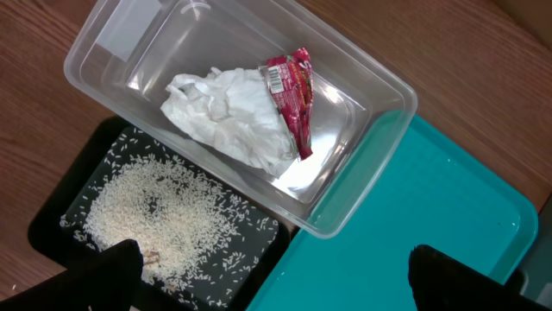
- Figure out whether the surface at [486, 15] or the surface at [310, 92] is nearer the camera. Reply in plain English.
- The surface at [310, 92] is the nearer one.
